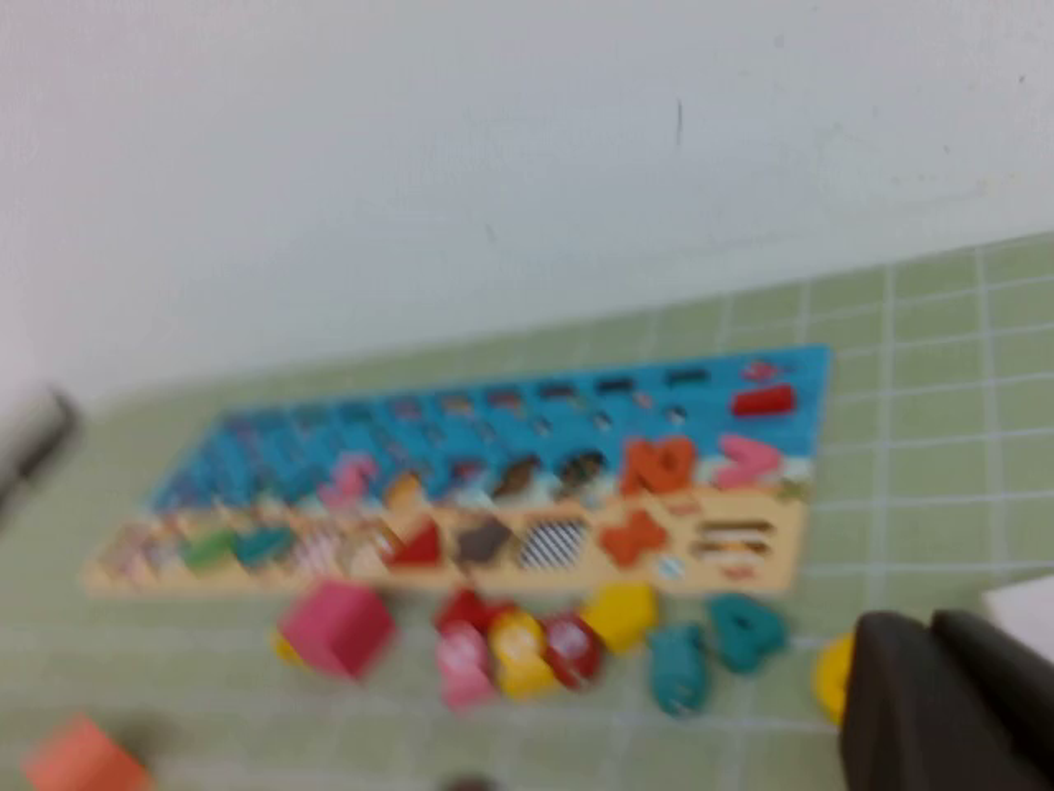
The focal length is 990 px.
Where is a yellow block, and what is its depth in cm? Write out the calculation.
Position in the image: (620, 613)
Edges: (599, 635), (652, 589)
Span in pixels = √((652 − 599)² + (635 − 589)²) = 70 px
True span ≈ 3.0 cm
Distance from the camera = focal length × true span / span in pixels = 990 × 3.0 / 70 = 42.4 cm
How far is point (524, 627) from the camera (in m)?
0.432
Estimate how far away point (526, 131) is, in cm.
57.8
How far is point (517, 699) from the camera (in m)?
0.423
